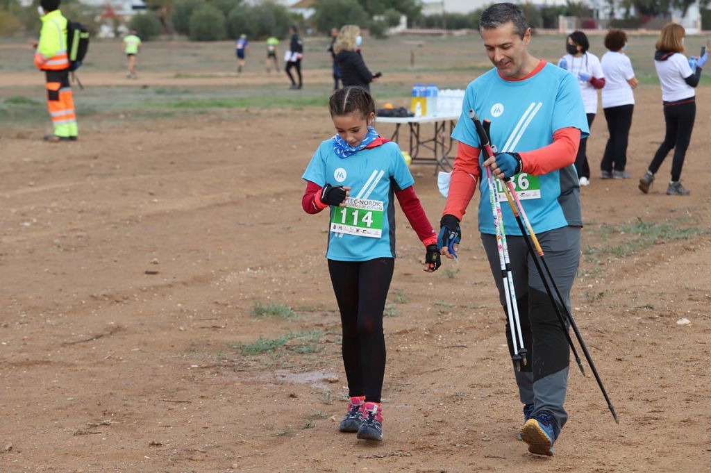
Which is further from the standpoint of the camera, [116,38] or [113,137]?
[116,38]

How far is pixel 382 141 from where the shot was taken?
524cm

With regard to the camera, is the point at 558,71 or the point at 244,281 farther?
the point at 244,281

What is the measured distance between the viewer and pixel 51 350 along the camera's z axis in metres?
7.28

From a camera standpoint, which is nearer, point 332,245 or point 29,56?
point 332,245

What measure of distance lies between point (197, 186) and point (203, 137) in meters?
4.69

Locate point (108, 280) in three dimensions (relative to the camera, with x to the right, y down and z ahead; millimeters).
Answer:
(-2245, 398, 9258)

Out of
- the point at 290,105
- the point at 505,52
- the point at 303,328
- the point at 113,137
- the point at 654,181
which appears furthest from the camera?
the point at 290,105

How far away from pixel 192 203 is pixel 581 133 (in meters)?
8.51

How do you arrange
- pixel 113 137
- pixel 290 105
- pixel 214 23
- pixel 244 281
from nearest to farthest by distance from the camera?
pixel 244 281 → pixel 113 137 → pixel 290 105 → pixel 214 23

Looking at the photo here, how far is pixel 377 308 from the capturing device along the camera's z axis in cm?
514

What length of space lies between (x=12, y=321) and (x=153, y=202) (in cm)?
476

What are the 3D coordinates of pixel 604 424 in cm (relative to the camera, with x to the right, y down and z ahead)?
(131, 99, 536)

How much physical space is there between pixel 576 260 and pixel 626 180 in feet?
31.6

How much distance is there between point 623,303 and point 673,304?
1.20ft

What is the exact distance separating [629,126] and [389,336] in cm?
701

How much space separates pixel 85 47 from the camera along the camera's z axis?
17.0 meters

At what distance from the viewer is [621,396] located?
5793mm

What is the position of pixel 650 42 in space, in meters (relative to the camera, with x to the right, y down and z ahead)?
(17.82, -11.68, 61.38)

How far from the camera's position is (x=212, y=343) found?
7.39 metres

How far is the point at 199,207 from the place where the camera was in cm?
1241

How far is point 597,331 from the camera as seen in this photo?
23.3 feet

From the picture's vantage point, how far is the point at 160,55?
5631 cm
